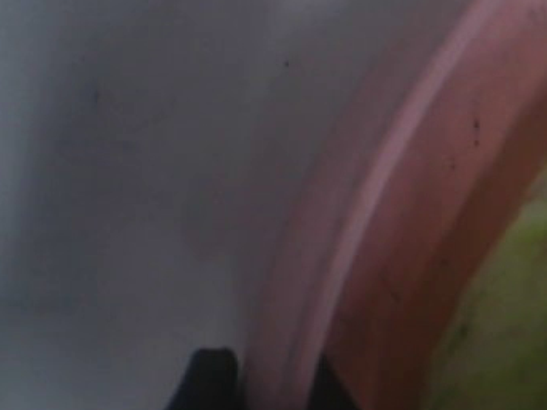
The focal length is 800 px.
From the lens, the pink plate at (444, 149) is about 5.0 in away.
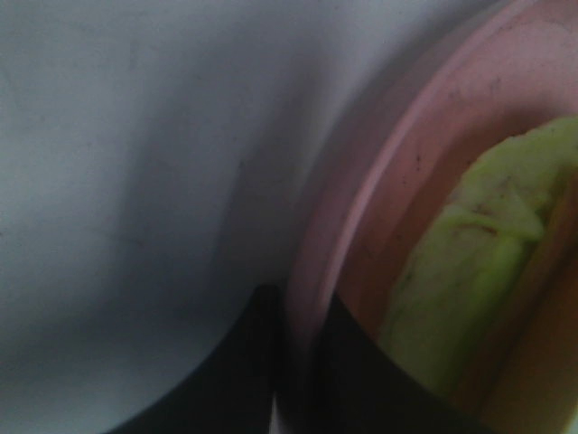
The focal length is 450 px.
From the lens, point (169, 165) is about 4.2 in away.
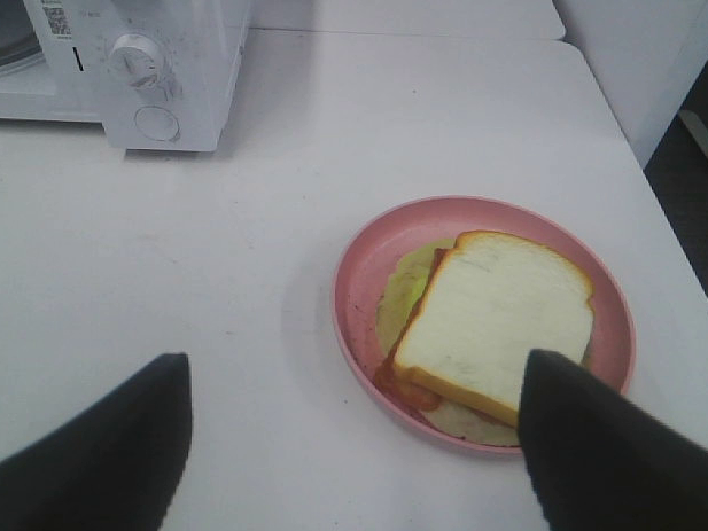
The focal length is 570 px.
From the lens, the pink plate at (359, 290) is about 16.7 in away.
